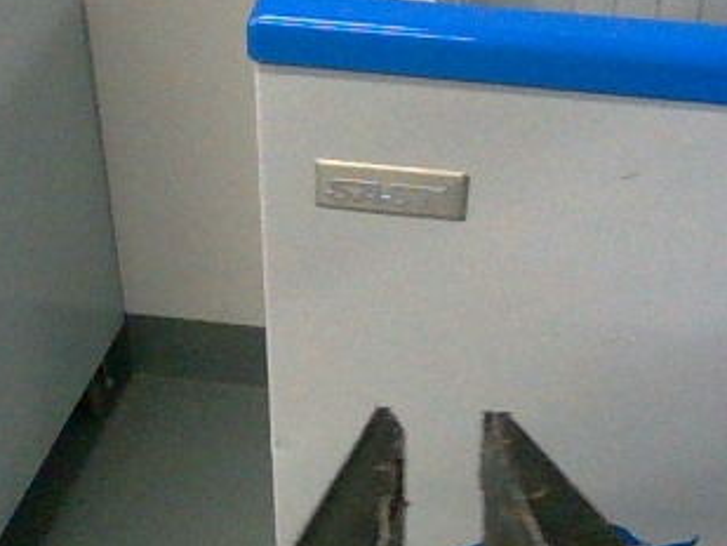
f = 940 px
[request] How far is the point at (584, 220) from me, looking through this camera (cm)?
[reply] 43.0 cm
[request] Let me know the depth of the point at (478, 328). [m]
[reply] 0.474 m
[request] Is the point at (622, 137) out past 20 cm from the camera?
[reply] yes
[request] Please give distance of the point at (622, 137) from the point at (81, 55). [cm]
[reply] 77.9 cm
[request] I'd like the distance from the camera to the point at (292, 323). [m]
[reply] 0.492 m
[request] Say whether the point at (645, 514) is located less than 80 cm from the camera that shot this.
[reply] yes
